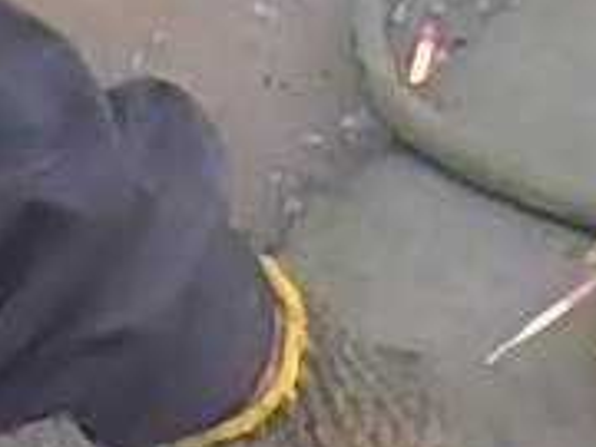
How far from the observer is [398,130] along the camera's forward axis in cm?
69.8

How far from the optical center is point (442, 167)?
26.49 inches

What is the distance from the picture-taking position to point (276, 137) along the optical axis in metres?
0.778

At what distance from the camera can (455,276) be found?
0.653m

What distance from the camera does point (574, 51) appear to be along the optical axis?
696 mm

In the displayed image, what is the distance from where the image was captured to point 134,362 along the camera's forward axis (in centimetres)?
40.4

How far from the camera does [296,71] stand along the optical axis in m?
0.781

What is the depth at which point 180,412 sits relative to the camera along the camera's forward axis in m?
0.419

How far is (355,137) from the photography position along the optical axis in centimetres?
76.0
